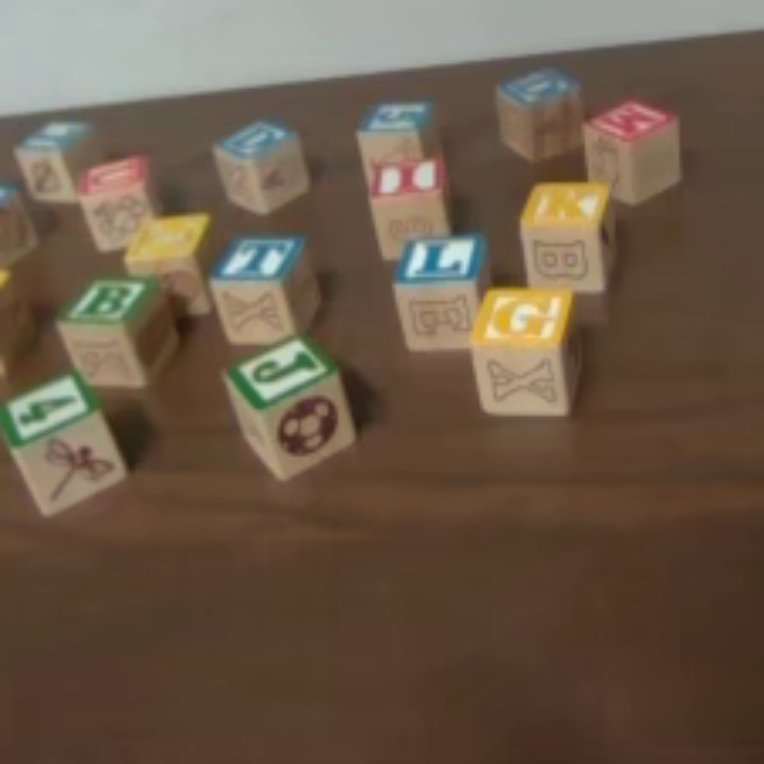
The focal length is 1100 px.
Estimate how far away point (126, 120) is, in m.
0.627
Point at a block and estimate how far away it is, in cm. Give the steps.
Position in the image: (285, 383)
Edge pixels: (266, 353), (320, 462)
Size in pixels = sqrt((320 - 266)**2 + (462 - 353)**2) = 122 px
Physical size ~ 3.9 cm
Depth = focal length * physical size / size in pixels = 1100 * 3.9 / 122 = 35.2 cm
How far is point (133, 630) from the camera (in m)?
0.313
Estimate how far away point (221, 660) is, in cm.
29.9
